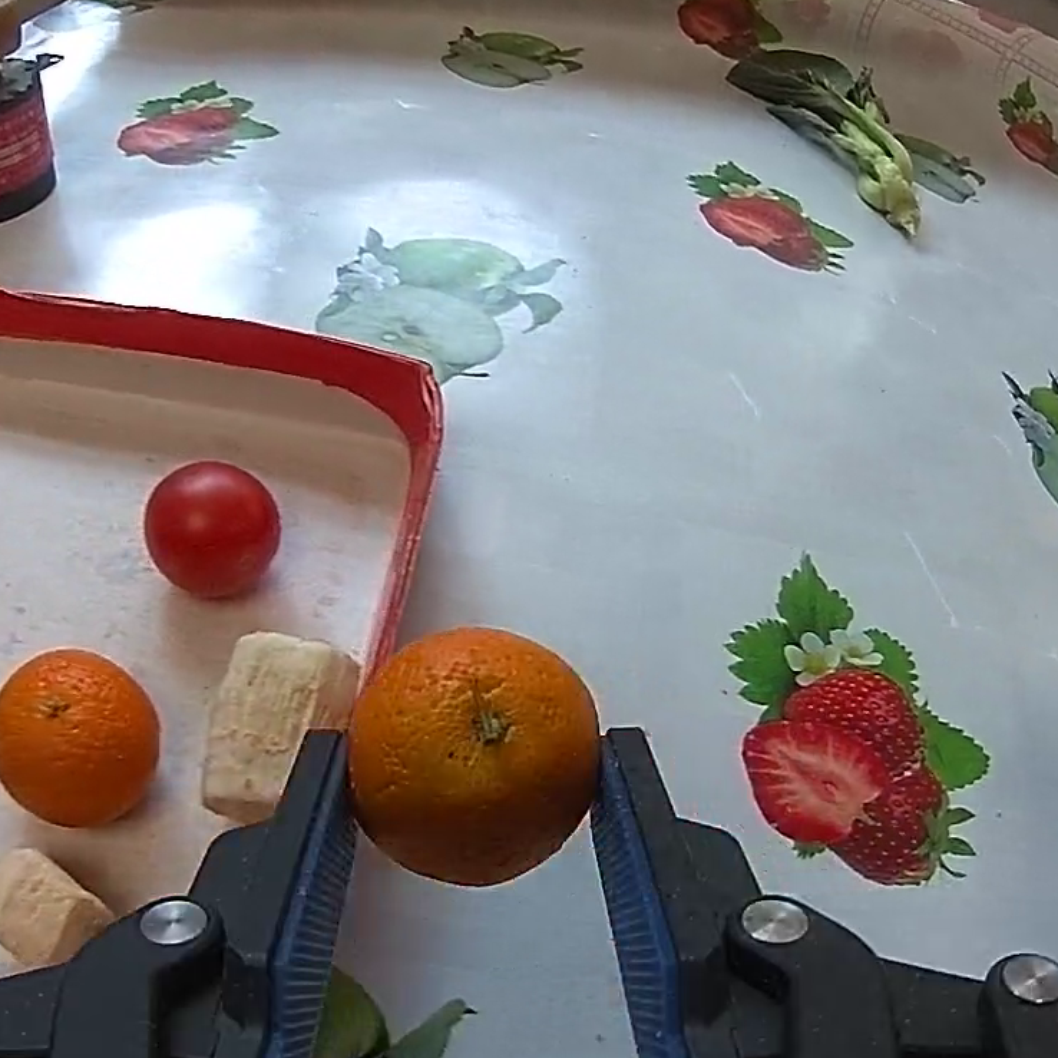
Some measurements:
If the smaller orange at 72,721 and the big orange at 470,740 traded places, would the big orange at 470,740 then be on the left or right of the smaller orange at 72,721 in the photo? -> left
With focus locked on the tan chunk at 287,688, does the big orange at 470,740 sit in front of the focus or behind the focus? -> in front of the focus
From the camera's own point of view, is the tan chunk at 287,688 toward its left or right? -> left
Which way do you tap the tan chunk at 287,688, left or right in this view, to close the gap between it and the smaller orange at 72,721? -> left
